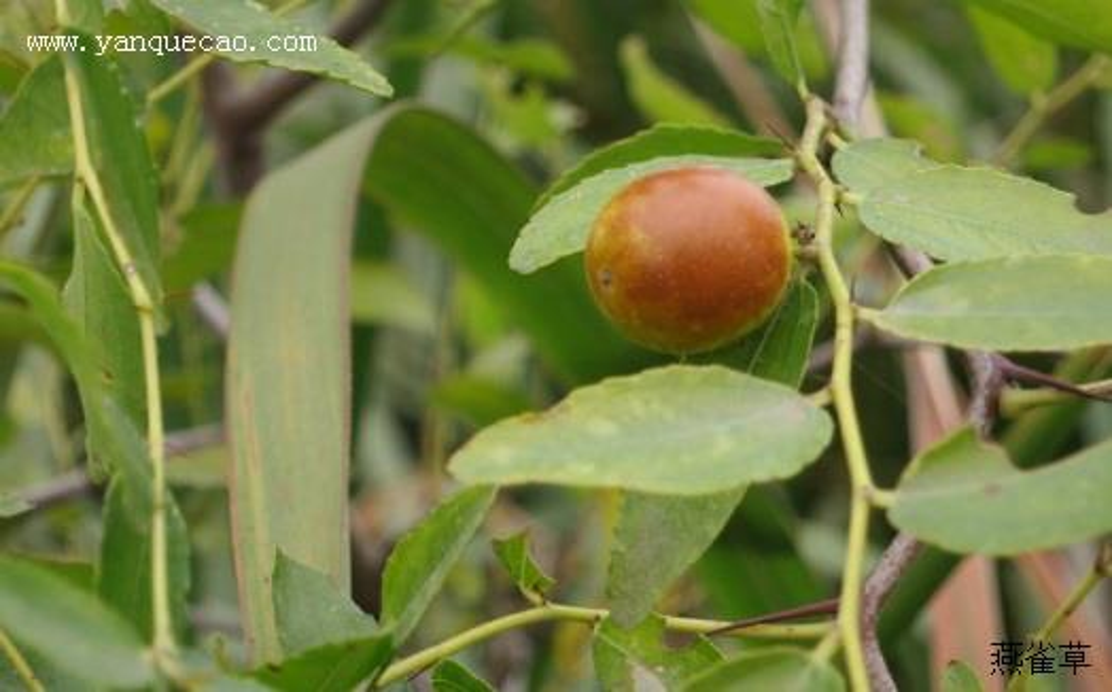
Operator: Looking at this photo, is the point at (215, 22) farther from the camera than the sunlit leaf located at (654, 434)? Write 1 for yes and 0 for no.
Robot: 1
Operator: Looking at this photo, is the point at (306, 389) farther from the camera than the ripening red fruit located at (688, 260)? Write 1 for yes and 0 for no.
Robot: 1
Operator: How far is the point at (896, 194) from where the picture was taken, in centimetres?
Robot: I'd estimate 28.3 cm.
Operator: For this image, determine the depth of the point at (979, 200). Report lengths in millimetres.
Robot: Estimated at 278 mm.
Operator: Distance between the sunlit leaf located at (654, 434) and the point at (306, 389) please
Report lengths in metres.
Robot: Approximately 0.106 m.
